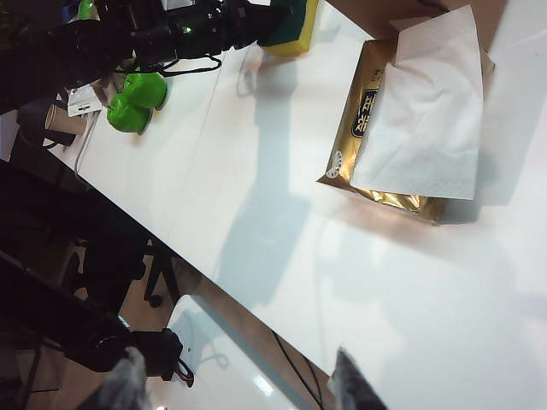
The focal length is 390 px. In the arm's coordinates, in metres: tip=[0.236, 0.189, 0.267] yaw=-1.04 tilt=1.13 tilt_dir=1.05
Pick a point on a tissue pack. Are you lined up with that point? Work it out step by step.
Tissue pack: pixel (409, 127)
Going straight down, the gripper lands at: (541, 356)
Gap right in the image: about -0.039 m
Gap up in the image: about 0.156 m
Image right, in the arm's axes = (cos(yaw), sin(yaw)) = (cos(-1.04), sin(-1.04)) = (0.506, -0.862)
Image up, in the arm's axes = (-sin(yaw), cos(yaw)) = (0.862, 0.506)
Move = gap right * image right + gap up * image up = -0.039 * (0.506, -0.862) + 0.156 * (0.862, 0.506) = (0.115, 0.113) m
New position = tip + move = (0.236, 0.189) + (0.115, 0.113) = (0.351, 0.302) m
Distance to move = sqrt(0.115^2 + 0.113^2) = 0.161 m
Lined up (within 0.02 m)? 0.161 >= 0.02, so no
